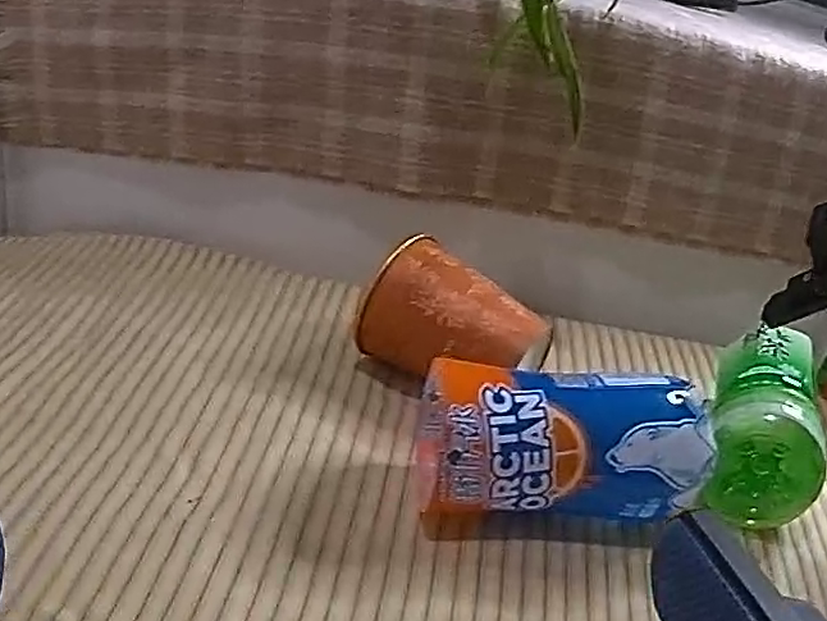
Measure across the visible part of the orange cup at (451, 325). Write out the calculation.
Real size ≈ 6.5 cm
Endpoints: (410, 383), (486, 277)
Apparent size = √((486 − 410)² + (383 − 277)²) = 130 px
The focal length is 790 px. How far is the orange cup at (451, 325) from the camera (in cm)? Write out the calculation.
Distance = focal length × real size ÷ apparent size = 790 × 6.5 ÷ 130 = 39.5 cm
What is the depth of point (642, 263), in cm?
47.7
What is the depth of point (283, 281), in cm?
49.8
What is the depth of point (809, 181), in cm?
42.9
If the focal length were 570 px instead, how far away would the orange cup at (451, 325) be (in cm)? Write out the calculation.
Distance = focal length × real size ÷ apparent size = 570 × 6.5 ÷ 130 = 28.5 cm
